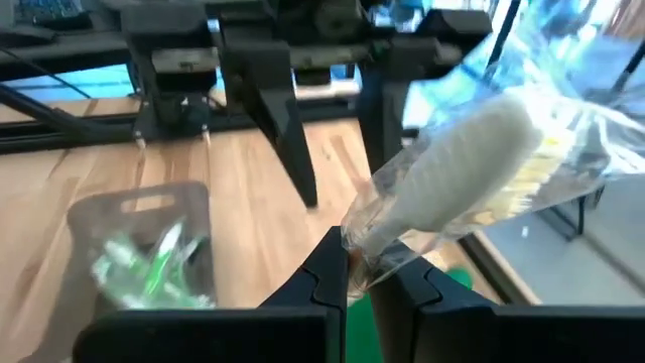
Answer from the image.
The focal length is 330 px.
<question>What's the camera's distance to the spot at column 447, row 158 in metres? Return JSON.</question>
<answer>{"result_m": 0.070}</answer>
<question>Estimate, in the real 3D scene, the distance from the spot at column 177, row 275 to the spot at column 168, row 149. [metres] Return JSON.</question>
<answer>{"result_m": 0.309}</answer>
<question>Quick one: depth of the spot at column 74, row 281 in metres? Return JSON.</question>
<answer>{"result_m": 0.355}</answer>
<question>What's the camera's distance to the spot at column 365, row 137 in metres? Return JSON.</question>
<answer>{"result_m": 0.187}</answer>
<question>How far does the camera sit from the spot at column 168, row 149 in metres? Return JSON.</question>
<answer>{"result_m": 0.555}</answer>
<question>Give the depth of the spot at column 63, row 126 relative to the camera. [metres] Return JSON.</question>
<answer>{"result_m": 0.519}</answer>
<question>camera to the spot at column 63, row 140 distance pls
[metres] Return JSON.</question>
<answer>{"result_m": 0.534}</answer>
